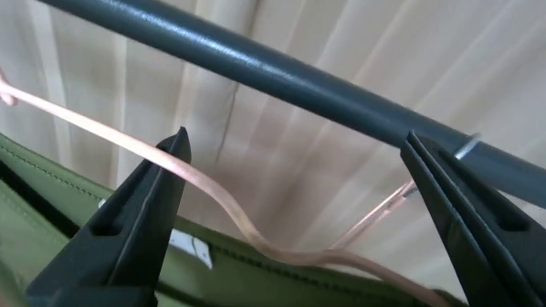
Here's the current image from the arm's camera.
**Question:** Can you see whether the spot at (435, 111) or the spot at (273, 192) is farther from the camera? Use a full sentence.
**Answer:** In this photo, of the spot at (435, 111) and the spot at (273, 192), the more distant one is the spot at (273, 192).

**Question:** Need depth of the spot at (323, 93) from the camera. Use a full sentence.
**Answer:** The spot at (323, 93) lies at roughly 155 mm from the camera.

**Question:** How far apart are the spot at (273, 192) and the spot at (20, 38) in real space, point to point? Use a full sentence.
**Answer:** The distance of the spot at (273, 192) from the spot at (20, 38) is about 653 mm.

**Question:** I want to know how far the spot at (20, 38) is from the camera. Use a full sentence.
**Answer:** Looking through the camera, the spot at (20, 38) is about 580 mm away.

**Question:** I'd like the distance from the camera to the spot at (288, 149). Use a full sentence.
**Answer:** The spot at (288, 149) sits 711 mm from the camera.

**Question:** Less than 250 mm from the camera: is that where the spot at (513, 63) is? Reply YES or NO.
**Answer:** NO

